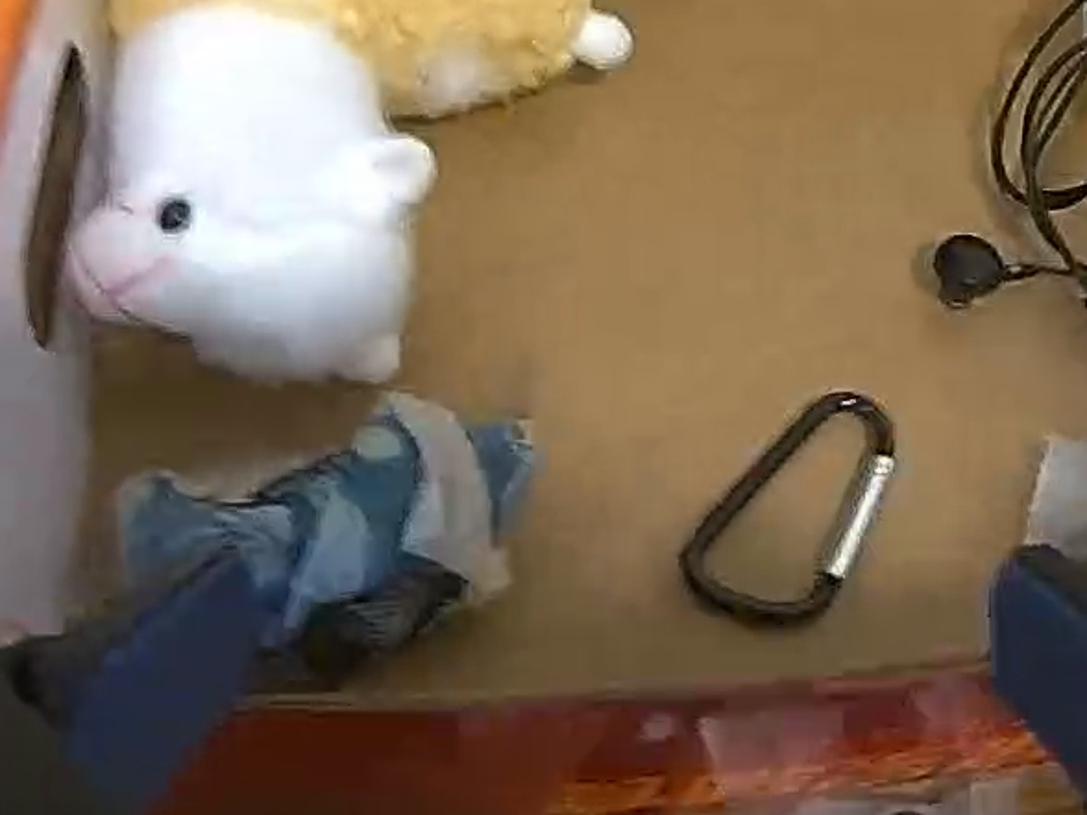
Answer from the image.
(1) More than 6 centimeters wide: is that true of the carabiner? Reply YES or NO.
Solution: NO
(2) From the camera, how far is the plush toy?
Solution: The distance between the lens and the plush toy is 25.9 centimeters.
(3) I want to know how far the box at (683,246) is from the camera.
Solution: The photo places the box at (683,246) at a depth of 29.6 centimeters.
